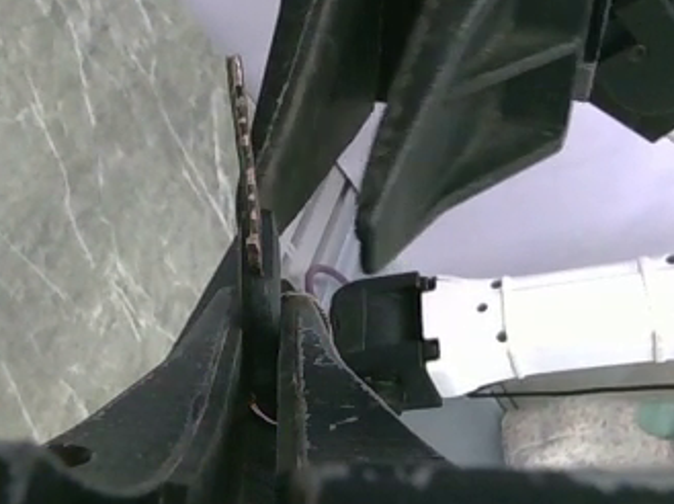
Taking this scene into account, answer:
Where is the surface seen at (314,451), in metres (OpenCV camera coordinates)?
(-0.002, 0.019, 0.078)

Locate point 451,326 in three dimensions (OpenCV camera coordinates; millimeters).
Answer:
(68, 45, 489)

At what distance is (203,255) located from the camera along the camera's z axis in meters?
0.593

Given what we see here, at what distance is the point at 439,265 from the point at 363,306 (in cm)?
35.1

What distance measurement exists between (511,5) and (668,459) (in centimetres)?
80.0

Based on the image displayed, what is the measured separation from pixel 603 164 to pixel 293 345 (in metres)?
0.693

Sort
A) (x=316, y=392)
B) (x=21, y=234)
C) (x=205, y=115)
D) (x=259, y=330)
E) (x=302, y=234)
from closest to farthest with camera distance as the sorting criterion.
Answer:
(x=316, y=392) < (x=259, y=330) < (x=21, y=234) < (x=205, y=115) < (x=302, y=234)

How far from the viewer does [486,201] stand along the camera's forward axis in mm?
798

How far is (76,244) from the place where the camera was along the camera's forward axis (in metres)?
0.490

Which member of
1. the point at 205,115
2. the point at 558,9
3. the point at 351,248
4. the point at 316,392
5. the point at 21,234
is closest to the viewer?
the point at 316,392

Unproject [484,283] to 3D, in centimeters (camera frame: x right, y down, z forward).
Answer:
(9.0, 1.9, 50.1)

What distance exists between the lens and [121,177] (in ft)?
1.785

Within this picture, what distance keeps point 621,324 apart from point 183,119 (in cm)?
35.5

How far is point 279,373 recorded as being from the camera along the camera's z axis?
10.4 cm

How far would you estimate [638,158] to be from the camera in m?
0.742

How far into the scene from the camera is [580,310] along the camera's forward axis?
0.469 meters

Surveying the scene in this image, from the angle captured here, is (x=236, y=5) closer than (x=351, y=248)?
Yes

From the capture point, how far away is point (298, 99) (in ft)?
0.472

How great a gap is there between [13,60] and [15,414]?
0.223 metres

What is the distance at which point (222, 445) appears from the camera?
0.265 feet

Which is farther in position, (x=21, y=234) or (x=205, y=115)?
(x=205, y=115)

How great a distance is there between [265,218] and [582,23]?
8.4 cm

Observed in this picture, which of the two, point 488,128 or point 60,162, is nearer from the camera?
point 488,128
